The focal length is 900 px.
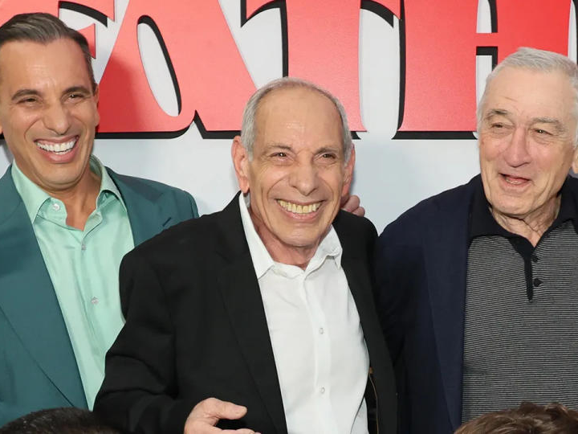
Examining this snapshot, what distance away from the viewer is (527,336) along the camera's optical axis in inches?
98.2

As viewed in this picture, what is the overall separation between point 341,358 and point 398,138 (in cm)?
121

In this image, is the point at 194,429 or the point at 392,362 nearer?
the point at 194,429

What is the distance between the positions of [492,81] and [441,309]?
2.22 ft

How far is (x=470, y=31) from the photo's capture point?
3298 mm

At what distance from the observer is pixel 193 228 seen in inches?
94.3

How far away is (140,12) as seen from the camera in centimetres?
327

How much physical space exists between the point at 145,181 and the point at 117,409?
100cm

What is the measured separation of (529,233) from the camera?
263 cm

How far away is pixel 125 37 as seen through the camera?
10.7ft

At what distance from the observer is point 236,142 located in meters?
2.45

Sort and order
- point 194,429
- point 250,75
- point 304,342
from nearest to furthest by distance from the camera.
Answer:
point 194,429, point 304,342, point 250,75

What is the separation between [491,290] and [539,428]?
3.60ft

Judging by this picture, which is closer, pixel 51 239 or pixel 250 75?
pixel 51 239

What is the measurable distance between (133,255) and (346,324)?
59 centimetres

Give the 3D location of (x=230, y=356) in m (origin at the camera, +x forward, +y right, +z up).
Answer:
(2.26, -0.15, -0.35)

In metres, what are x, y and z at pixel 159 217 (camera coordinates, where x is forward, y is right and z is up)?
(2.82, -0.40, 0.00)

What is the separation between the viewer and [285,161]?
91.7 inches

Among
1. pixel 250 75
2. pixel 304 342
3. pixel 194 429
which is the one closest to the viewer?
pixel 194 429

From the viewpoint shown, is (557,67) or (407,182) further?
(407,182)

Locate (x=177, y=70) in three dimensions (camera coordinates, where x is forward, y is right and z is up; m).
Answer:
(3.28, -0.40, 0.53)

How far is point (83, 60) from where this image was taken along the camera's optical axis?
2730mm

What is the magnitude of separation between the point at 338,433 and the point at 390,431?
0.53 ft
